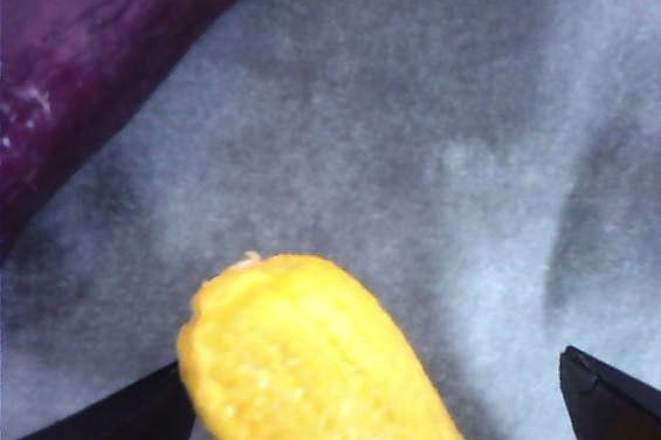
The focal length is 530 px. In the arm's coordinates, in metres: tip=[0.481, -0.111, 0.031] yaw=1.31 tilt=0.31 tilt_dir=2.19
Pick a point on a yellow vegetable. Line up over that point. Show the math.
Yellow vegetable: pixel (341, 423)
Where the gripper would land: (383, 366)
Offset right in the picture ~ -0.014 m
Offset up in the picture ~ -0.003 m
Picture right, in the arm's axes = (cos(yaw), sin(yaw)) = (cos(1.31), sin(1.31)) = (0.258, 0.966)
Picture up, in the arm's axes = (-sin(yaw), cos(yaw)) = (-0.966, 0.258)
Move = offset right * picture right + offset up * picture up = -0.014 * (0.258, 0.966) + (-0.003) * (-0.966, 0.258) = (-0.001, -0.014) m
New position = tip + move = (0.481, -0.111) + (-0.001, -0.014) = (0.480, -0.125) m
Length of the move = sqrt((-0.001)**2 + (-0.014)**2) = 0.014 m
Lined up before the move (within 0.02 m)? 0.014 < 0.02, so yes
